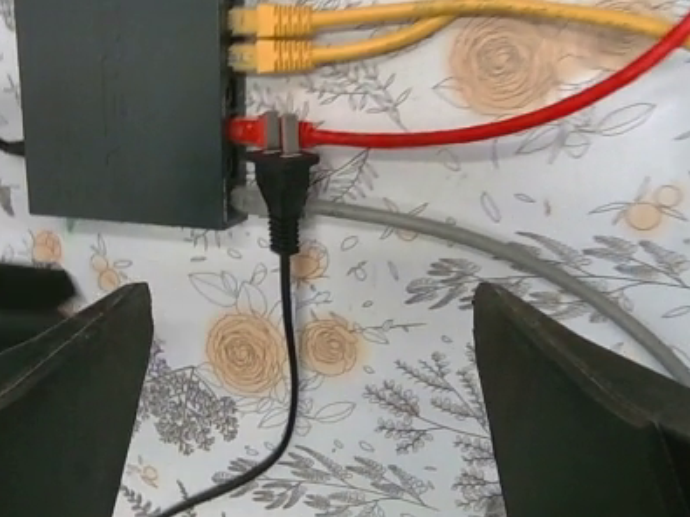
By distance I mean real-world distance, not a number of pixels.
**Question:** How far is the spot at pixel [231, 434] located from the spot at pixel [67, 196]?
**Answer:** 0.135 meters.

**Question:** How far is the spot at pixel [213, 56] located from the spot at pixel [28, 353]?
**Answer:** 0.186 meters.

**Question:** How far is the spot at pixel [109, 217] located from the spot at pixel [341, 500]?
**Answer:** 0.166 meters.

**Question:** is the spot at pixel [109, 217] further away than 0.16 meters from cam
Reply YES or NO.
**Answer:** YES.

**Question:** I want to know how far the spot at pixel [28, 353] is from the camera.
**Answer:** 0.103 meters.

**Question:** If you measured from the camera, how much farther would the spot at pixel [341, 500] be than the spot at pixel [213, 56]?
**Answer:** 0.060 meters.

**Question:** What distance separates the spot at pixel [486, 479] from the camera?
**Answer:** 0.300 meters.

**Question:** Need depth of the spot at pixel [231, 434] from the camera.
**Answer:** 0.333 meters.

